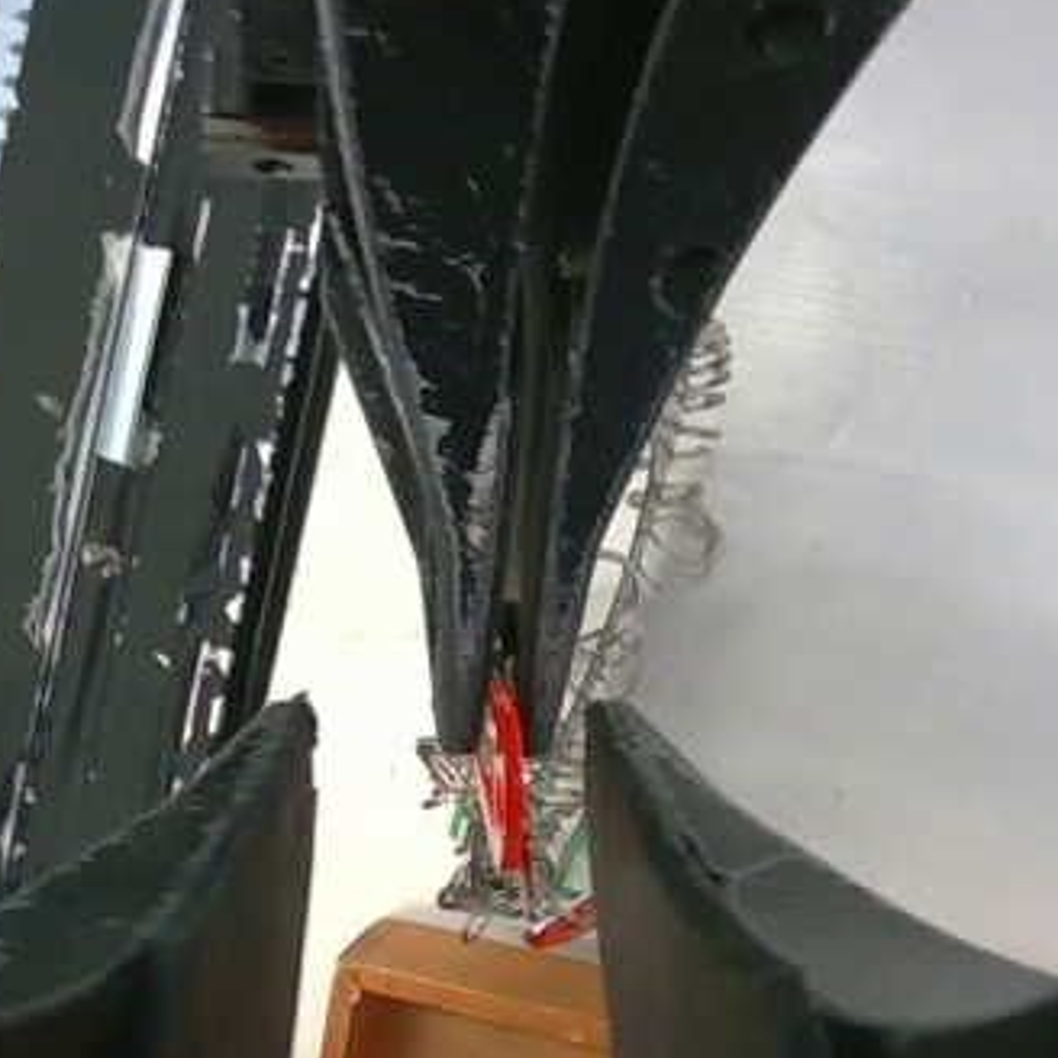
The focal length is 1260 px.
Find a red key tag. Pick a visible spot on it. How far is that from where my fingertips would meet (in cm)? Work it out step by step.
Where the fingertips would meet: at (452, 724), depth ≈ 14.9 cm
Red key tag: at (501, 756), depth ≈ 16.6 cm
Ahead = object depth − fingertip depth = 16.6 − 14.9 = 1.7 cm
Right of the fingertips ≈ 0.6 cm
Down from the fingertips ≈ 0.6 cm
Distance = √(ahead² + right² + down²) = √(1.7² + 0.6² + 0.6²) = 1.9 cm
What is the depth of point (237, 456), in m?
0.392
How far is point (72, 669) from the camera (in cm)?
40.0
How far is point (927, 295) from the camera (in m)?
0.353
